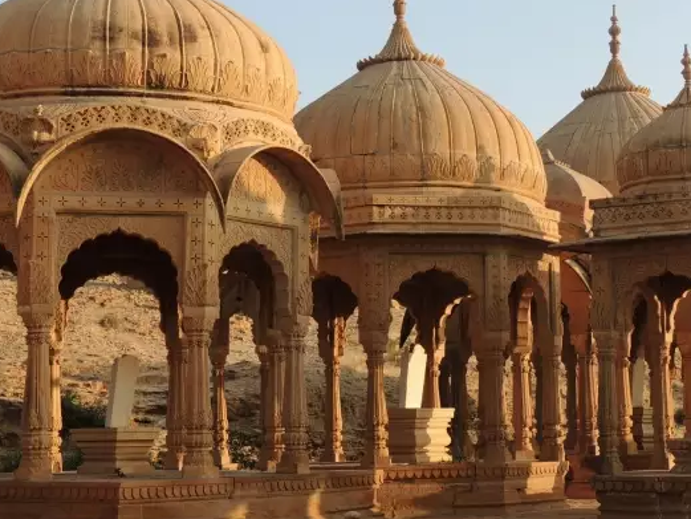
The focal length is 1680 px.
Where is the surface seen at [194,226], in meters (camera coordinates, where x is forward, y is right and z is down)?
(14.81, -1.33, -0.29)

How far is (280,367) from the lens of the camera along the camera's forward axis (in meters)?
15.9

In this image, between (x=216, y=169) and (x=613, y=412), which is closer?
(x=216, y=169)

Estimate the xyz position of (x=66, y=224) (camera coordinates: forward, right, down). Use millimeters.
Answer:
(14666, -2425, -301)

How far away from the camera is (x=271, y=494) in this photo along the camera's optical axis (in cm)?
1508

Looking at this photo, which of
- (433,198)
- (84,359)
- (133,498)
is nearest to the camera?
(133,498)

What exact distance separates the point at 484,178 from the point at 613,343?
9.42ft

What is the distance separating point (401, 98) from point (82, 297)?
69.6ft

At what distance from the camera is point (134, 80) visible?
15.2 metres

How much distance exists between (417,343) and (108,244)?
6.25 m

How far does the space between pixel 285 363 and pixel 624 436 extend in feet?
25.7

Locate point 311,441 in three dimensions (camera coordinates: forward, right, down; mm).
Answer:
(31211, -640, 3375)

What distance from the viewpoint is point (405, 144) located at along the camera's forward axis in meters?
19.9

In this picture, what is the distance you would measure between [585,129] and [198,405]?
14.5 m

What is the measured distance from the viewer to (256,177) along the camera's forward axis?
15.5 metres

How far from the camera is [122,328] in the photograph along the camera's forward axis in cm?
3867

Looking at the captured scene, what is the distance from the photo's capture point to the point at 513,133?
20.6m

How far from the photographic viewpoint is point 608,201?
18185mm

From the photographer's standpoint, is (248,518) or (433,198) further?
(433,198)

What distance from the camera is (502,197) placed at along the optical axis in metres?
19.8

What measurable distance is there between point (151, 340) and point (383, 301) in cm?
1952

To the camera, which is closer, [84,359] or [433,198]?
[433,198]

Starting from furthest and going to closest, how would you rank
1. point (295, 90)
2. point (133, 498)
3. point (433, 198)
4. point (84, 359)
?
point (84, 359) > point (433, 198) > point (295, 90) > point (133, 498)
